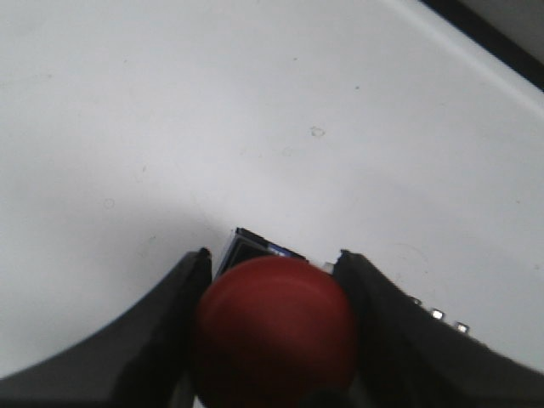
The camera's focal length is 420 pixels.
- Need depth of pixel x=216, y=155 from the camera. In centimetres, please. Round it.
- 24 centimetres.
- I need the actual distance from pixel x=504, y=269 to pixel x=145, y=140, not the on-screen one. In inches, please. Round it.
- 10 inches.
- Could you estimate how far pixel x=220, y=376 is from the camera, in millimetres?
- 95 millimetres.
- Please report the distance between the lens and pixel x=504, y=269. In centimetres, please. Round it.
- 28 centimetres.
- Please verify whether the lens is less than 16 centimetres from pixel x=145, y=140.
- No.
